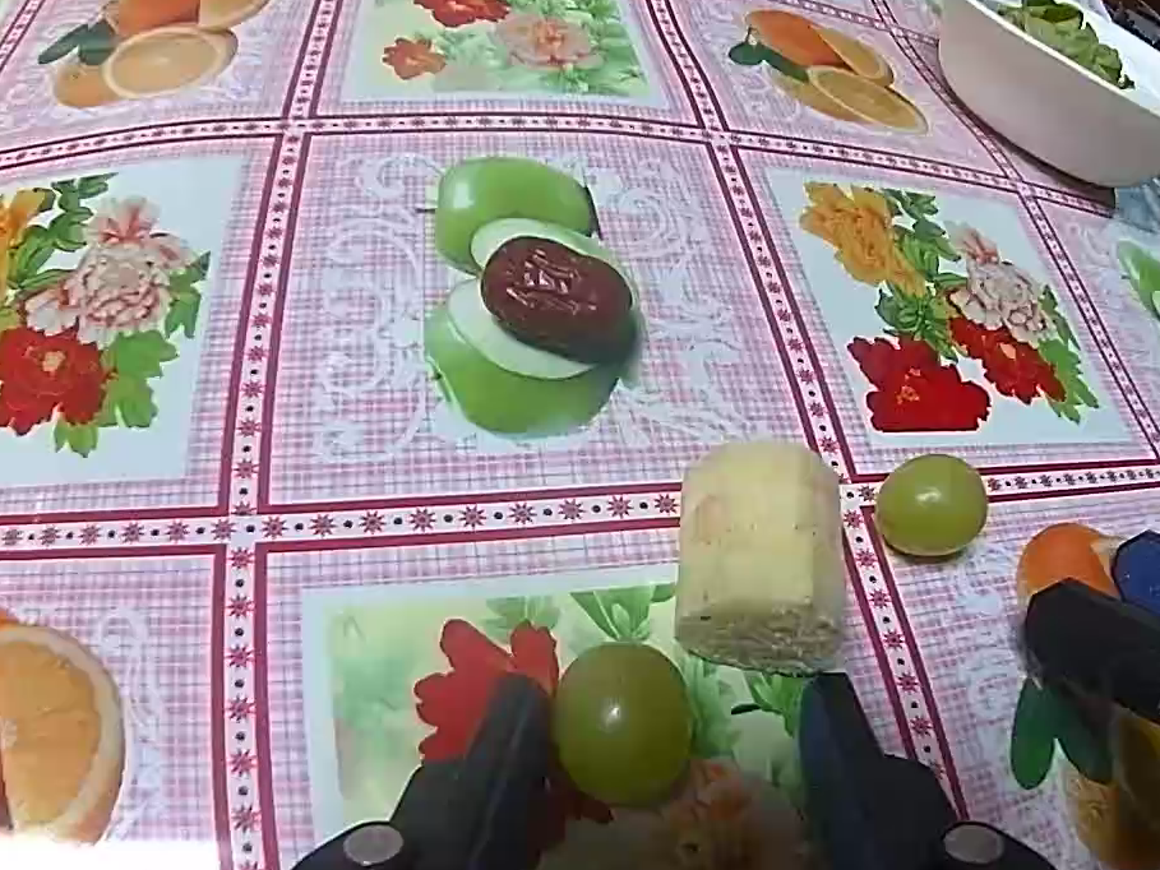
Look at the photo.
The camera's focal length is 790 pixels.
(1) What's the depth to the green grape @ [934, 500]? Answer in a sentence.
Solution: I'd estimate 15.4 centimetres.
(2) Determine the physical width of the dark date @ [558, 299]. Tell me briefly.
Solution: About 2.2 centimetres across.
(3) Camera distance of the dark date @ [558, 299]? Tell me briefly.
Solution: Roughly 15.6 centimetres from the viewpoint.
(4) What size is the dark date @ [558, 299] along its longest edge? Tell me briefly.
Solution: Approximately 3.3 centimetres.
